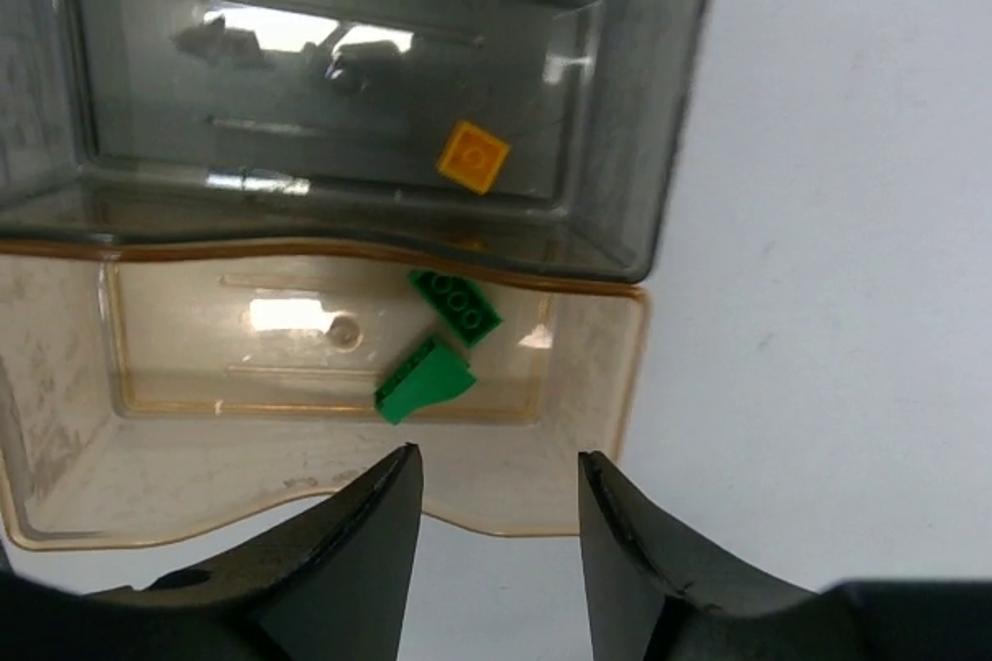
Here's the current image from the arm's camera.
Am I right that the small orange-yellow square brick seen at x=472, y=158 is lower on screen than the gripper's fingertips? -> no
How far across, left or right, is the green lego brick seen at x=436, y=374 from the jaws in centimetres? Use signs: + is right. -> -2.4
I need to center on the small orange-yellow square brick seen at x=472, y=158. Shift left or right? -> left
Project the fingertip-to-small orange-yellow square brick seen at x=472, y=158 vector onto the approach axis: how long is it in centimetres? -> 9.7
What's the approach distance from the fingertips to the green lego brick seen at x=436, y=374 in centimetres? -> 5.9
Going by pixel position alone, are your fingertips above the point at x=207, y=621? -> yes
